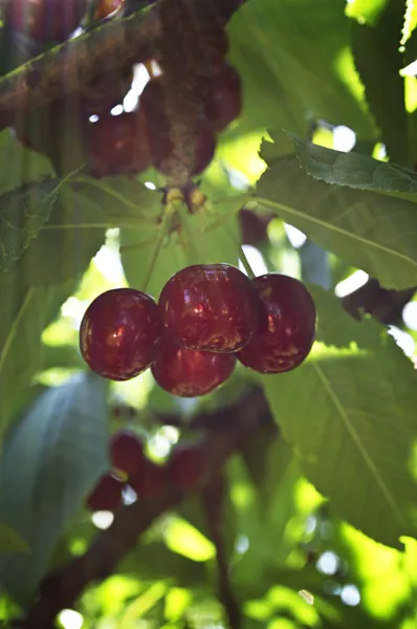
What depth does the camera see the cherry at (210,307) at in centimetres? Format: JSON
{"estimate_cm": 24.0}
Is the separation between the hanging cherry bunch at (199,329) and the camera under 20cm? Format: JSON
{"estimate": false}
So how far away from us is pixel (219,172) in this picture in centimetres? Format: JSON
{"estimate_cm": 33.9}
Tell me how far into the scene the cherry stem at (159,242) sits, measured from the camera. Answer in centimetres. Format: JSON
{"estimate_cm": 27.6}
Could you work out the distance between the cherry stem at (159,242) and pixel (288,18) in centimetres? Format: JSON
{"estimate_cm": 6.7}
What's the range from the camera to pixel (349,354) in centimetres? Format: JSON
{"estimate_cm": 29.5}
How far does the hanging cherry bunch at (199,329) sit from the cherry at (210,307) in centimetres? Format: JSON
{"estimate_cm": 0.6}
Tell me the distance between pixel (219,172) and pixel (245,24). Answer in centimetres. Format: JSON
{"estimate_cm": 6.3}
